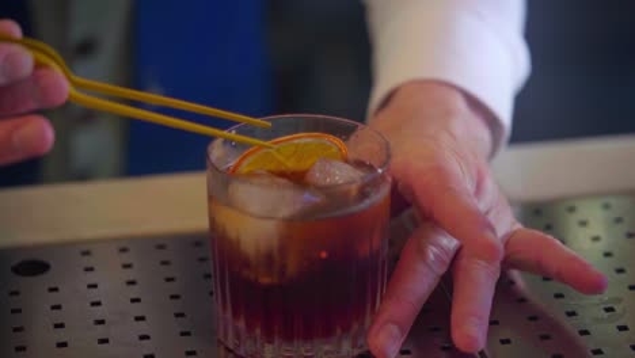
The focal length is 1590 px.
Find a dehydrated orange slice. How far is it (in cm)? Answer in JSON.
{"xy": [291, 153], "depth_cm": 75.5}
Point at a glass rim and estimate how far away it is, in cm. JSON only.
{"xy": [324, 189], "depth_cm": 70.5}
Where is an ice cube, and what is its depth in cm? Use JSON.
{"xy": [272, 195], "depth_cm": 70.3}
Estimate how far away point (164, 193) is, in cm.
97.1
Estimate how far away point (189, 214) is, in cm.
93.3
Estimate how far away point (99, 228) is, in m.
0.915
